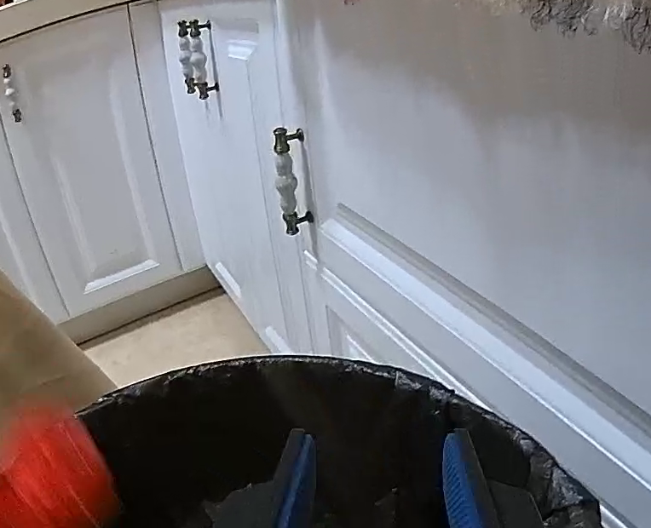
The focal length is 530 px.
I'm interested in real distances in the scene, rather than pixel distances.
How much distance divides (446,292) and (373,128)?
0.14 meters

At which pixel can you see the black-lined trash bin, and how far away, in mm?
[175, 406], 257 mm

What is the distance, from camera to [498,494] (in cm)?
8.8

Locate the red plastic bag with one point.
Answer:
(25, 517)

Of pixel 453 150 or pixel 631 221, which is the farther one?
pixel 453 150

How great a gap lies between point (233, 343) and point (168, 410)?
873mm

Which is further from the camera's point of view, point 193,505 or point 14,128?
point 14,128

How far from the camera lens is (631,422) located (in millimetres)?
256

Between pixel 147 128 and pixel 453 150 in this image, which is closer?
pixel 453 150

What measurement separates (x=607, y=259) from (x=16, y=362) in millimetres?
376

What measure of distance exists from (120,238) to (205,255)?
209 mm

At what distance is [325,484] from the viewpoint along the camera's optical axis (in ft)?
0.85

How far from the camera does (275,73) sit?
53.0 centimetres

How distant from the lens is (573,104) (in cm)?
23.2

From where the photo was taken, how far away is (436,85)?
1.048 feet

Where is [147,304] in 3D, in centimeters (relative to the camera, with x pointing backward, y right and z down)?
(-122.4, -43.3, 9.1)

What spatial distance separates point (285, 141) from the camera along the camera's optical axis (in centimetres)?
51.3

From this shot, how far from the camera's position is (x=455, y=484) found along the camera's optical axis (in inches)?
3.84

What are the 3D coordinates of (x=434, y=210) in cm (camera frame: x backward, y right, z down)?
(-36.9, 7.8, -3.9)
